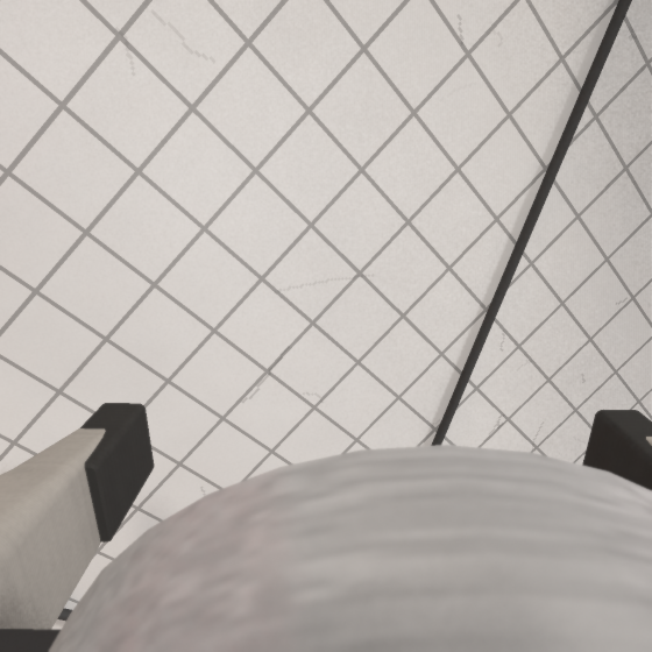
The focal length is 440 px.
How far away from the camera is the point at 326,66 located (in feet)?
0.362

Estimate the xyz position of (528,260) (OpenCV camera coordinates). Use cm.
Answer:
(6.5, -2.1, 14.1)

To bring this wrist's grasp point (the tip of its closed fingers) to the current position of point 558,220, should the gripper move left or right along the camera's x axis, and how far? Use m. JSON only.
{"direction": "right", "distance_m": 0.063}

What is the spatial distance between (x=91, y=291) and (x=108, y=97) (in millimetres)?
48

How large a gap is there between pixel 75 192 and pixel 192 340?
0.155 feet

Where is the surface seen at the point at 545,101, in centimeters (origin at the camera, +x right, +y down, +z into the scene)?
(6.3, -6.4, 12.5)

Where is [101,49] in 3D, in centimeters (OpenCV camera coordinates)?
(-5.1, -6.3, 9.9)

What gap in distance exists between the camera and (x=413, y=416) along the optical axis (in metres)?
0.151

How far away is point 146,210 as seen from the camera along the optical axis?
112 mm

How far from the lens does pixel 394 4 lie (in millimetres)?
109

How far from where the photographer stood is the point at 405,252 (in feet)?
0.430

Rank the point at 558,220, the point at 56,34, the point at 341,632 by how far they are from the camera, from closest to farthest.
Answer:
the point at 341,632
the point at 56,34
the point at 558,220

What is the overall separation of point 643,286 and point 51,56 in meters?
0.188

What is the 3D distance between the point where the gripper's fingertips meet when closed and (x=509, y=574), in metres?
0.083

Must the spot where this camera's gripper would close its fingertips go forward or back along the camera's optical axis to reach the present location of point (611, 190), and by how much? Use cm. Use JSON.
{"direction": "forward", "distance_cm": 3.3}

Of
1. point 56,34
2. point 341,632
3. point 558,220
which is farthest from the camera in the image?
point 558,220

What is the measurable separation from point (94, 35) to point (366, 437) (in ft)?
0.436

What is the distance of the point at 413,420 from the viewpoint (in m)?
0.152

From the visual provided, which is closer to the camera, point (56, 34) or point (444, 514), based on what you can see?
point (444, 514)

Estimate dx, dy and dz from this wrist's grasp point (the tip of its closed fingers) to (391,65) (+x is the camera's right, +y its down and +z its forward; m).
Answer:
(0.007, -0.095, 0.007)

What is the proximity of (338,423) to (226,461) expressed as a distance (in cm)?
3.8

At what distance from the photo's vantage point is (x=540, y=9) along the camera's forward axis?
117 mm

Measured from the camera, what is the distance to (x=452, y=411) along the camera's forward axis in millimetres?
150

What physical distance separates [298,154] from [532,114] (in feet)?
0.227

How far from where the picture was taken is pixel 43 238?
0.357ft

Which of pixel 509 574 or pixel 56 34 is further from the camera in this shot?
pixel 56 34
